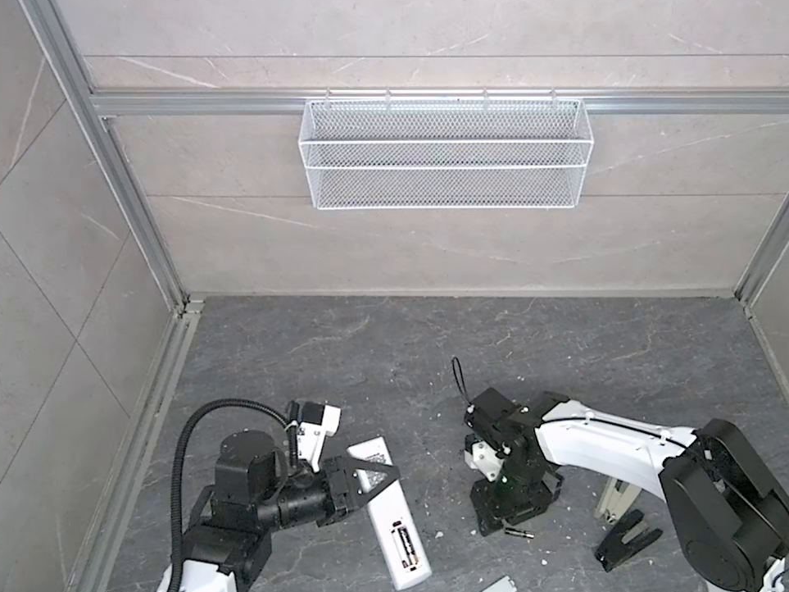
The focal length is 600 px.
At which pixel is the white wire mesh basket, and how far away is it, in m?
(345, 164), 0.952 m
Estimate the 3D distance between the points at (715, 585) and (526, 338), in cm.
66.1
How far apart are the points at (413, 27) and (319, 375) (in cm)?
59.3
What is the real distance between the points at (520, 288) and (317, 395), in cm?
47.8
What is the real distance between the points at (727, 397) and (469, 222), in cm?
57.2
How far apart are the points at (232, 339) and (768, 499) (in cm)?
94.6
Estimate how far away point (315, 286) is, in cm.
125.3
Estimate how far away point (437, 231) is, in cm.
115.0
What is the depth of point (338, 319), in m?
1.19
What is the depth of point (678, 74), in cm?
91.8
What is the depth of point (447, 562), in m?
0.89
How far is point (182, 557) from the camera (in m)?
0.58
